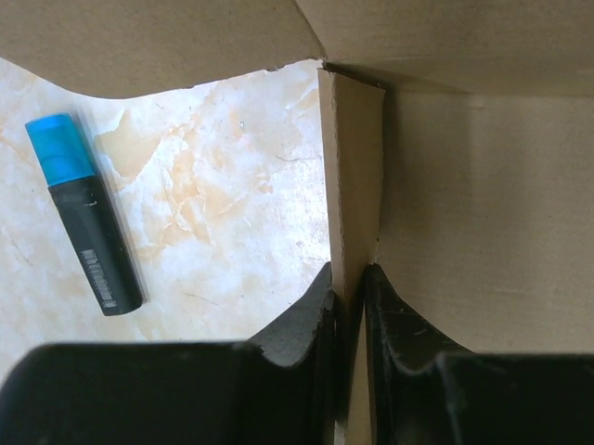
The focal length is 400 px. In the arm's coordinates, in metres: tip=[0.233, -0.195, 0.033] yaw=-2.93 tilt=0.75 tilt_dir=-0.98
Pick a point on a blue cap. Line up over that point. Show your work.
Blue cap: at (60, 150)
Where the gripper would land: (368, 260)
Offset right in the picture ≈ -0.153 m
Offset up in the picture ≈ 0.045 m
Picture right, in the arm's axes = (cos(yaw), sin(yaw)) = (cos(-2.93), sin(-2.93)) = (-0.978, -0.210)
Picture up, in the arm's axes = (-sin(yaw), cos(yaw)) = (0.210, -0.978)
Move = offset right × picture right + offset up × picture up = -0.153 × (-0.978, -0.210) + 0.045 × (0.210, -0.978) = (0.159, -0.012) m
Target = tip + move = (0.233, -0.195) + (0.159, -0.012) = (0.392, -0.207) m
Length of the move = √(0.159² + (-0.012)²) = 0.159 m
Lined up before moving (within 0.02 m)? 0.159 ≥ 0.02, so no
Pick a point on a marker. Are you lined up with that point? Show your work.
Marker: at (76, 190)
Where the gripper would land: (368, 260)
Offset right in the picture ≈ -0.145 m
Offset up in the picture ≈ 0.025 m
Picture right, in the arm's axes = (cos(yaw), sin(yaw)) = (cos(-2.93), sin(-2.93)) = (-0.978, -0.210)
Picture up, in the arm's axes = (-sin(yaw), cos(yaw)) = (0.210, -0.978)
Move = offset right × picture right + offset up × picture up = -0.145 × (-0.978, -0.210) + 0.025 × (0.210, -0.978) = (0.147, 0.006) m
Target = tip + move = (0.233, -0.195) + (0.147, 0.006) = (0.380, -0.189) m
Length of the move = √(0.147² + 0.006²) = 0.147 m
Lined up (within 0.02 m)? 0.147 ≥ 0.02, so no
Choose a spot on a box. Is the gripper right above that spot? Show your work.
Box: at (530, 120)
Where the gripper would land: (368, 260)
Offset right in the picture ≈ 0.058 m
Offset up in the picture ≈ 0.056 m
Picture right, in the arm's axes = (cos(yaw), sin(yaw)) = (cos(-2.93), sin(-2.93)) = (-0.978, -0.210)
Picture up, in the arm's axes = (-sin(yaw), cos(yaw)) = (0.210, -0.978)
Move = offset right × picture right + offset up × picture up = 0.058 × (-0.978, -0.210) + 0.056 × (0.210, -0.978) = (-0.045, -0.067) m
Target = tip + move = (0.233, -0.195) + (-0.045, -0.067) = (0.188, -0.262) m
Length of the move = √((-0.045)² + (-0.067)²) = 0.081 m
Lined up (within 0.02 m)? 0.081 ≥ 0.02, so no
